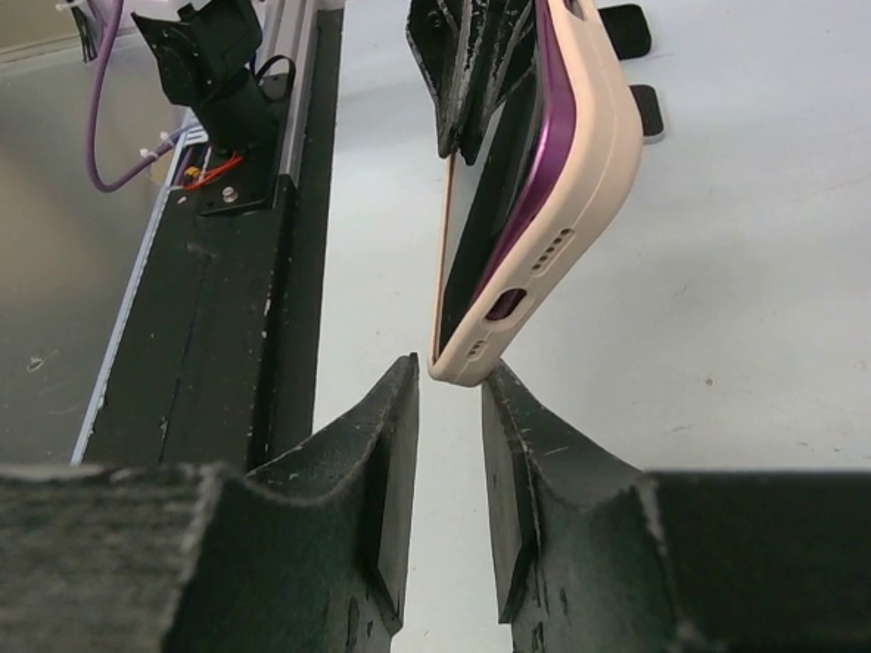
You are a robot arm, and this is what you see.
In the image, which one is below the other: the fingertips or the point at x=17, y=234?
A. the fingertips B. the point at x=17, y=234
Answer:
A.
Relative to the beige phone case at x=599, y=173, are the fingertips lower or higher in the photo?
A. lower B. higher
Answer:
A.
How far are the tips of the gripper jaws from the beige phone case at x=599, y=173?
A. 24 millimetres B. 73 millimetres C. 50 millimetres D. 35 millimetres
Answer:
B.
